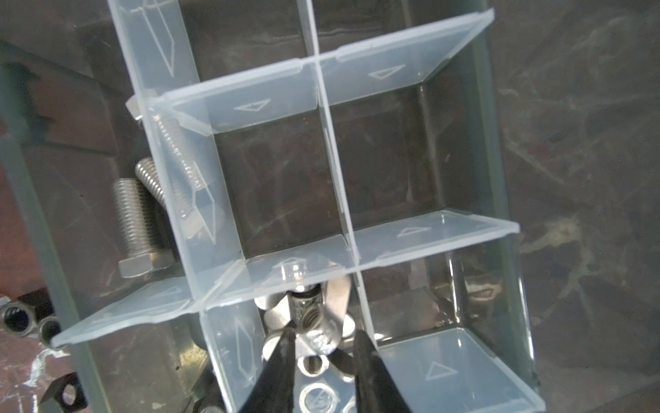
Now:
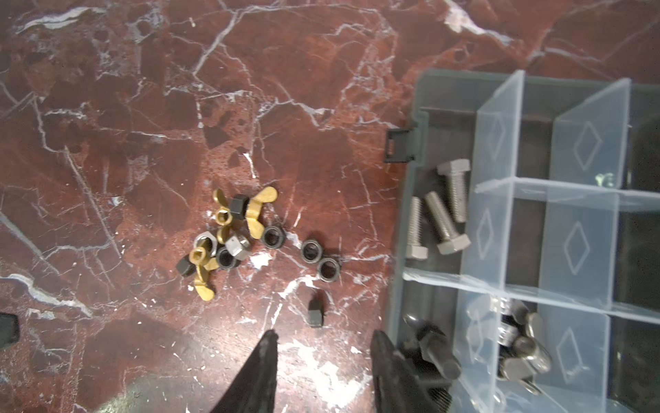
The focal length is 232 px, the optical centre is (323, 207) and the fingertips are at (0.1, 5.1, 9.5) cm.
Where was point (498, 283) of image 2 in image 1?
[190, 291]
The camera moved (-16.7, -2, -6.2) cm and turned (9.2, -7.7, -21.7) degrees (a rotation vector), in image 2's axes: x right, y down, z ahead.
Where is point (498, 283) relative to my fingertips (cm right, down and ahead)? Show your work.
Same point in image 1: (190, 291)
Lens distortion: small
Without the rotation = (190, 291) rotated by (-9.2, 7.7, 21.7) degrees = (195, 277)
Shift in x = 195 - 498 = -303 px
Pixels from centre = 195 - 323 = -128 px
Depth = (focal length * move right - pixels from centre * move ahead) / shift = (232 * (-16.7) - (-128) * (-6.2)) / (-303) = (-3874.4 - 793.6) / (-303) = -4668 / (-303) = 15.4 cm
Right of the camera ≈ 11.7 cm
Down from the camera ≈ 4.7 cm
From the fingertips = (right, down, depth) - fingertips = (11.7, 4.7, 15.4) - (0.1, 5.1, 9.5) = (11.6, -0.4, 5.9) cm
Between the fingers? no
